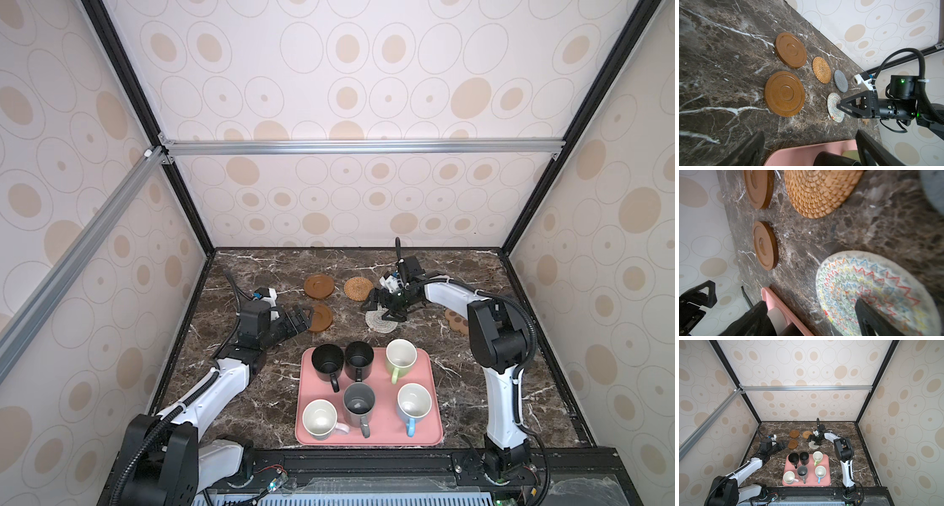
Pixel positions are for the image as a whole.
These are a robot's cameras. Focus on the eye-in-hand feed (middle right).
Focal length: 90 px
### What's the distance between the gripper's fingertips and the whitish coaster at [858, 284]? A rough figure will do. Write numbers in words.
Fifty-one millimetres

